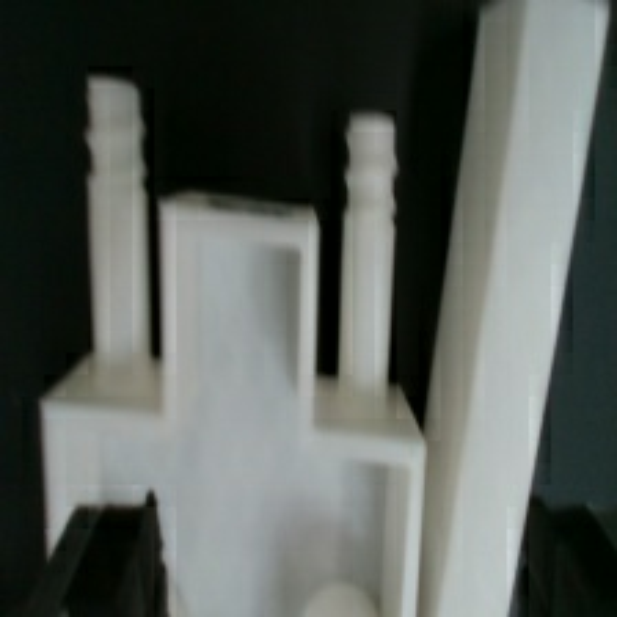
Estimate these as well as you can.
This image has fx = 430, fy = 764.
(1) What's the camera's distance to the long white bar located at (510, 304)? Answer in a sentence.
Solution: From the lens, the long white bar located at (510, 304) is about 11 cm away.
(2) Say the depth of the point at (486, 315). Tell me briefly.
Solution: The depth of the point at (486, 315) is 11 cm.
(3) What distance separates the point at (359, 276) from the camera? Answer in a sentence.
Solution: From the viewpoint of this photo, the point at (359, 276) is 12 cm away.
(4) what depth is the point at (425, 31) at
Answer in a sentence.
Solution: The distance from the camera to the point at (425, 31) is 13 cm.
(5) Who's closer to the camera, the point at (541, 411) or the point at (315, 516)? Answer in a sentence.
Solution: Weighing the point at (541, 411) against the point at (315, 516) for camera distance, the nearer is the point at (541, 411).
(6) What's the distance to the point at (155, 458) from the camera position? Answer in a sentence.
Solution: The point at (155, 458) has a depth from the camera of 14 cm.
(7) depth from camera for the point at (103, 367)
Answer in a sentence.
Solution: The distance between the lens and the point at (103, 367) is 13 cm.
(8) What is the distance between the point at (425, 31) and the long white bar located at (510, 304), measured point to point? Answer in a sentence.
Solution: Taking depth into account, the point at (425, 31) and the long white bar located at (510, 304) are 5 cm apart.
